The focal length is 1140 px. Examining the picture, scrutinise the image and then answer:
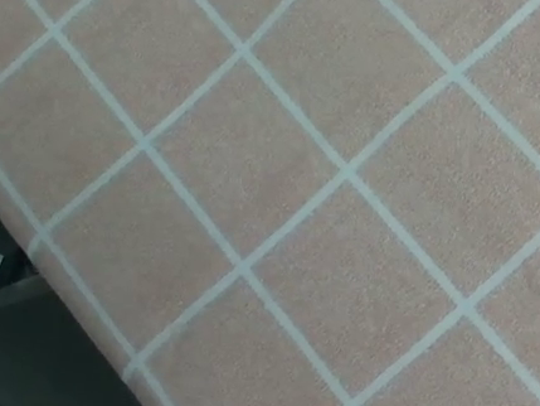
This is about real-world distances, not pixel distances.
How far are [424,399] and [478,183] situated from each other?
0.187ft

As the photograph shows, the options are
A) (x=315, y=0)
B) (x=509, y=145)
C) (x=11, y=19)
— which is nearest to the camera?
(x=509, y=145)

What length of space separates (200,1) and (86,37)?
1.49 inches

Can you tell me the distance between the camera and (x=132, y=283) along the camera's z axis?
32.6 cm

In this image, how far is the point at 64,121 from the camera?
342 mm

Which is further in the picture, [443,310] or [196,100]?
[196,100]

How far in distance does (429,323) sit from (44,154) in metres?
0.126

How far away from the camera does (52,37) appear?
13.70 inches

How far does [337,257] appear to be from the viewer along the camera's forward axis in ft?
1.005

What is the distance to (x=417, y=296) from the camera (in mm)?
297

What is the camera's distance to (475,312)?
292mm

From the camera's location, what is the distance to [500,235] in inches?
11.50

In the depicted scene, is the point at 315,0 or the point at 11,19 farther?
the point at 11,19

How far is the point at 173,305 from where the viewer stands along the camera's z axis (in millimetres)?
321

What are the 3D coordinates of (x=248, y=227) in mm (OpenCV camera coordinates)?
(-6, 7, 317)

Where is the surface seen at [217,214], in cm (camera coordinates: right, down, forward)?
(-1.5, 0.3, 32.1)

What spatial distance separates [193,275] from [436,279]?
69 millimetres

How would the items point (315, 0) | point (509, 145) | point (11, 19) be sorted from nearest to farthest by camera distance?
point (509, 145) → point (315, 0) → point (11, 19)

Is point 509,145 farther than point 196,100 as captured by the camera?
No

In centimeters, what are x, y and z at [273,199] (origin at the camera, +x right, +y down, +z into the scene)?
(0.1, -0.1, 31.5)

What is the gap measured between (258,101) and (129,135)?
0.041 meters

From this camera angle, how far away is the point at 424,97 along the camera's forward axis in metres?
0.304

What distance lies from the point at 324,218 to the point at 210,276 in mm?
36
